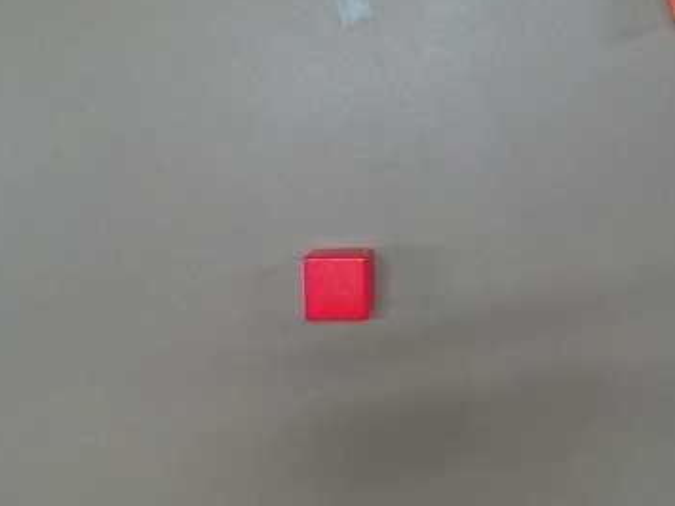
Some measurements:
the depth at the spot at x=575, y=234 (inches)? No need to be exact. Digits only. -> 22
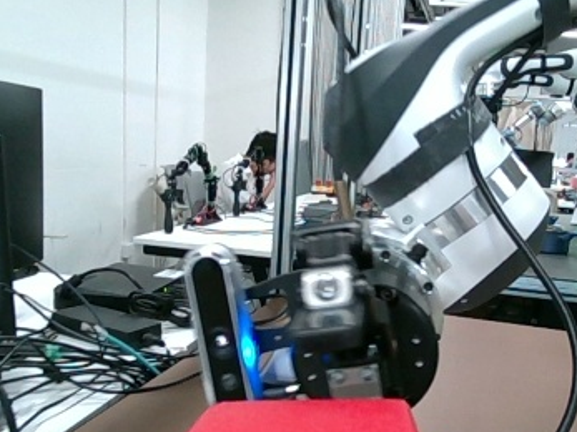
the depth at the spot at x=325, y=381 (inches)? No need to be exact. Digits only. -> 13
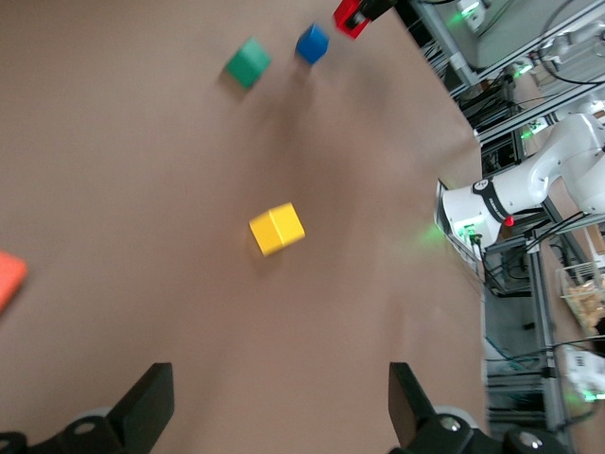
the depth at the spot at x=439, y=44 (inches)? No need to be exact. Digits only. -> 83
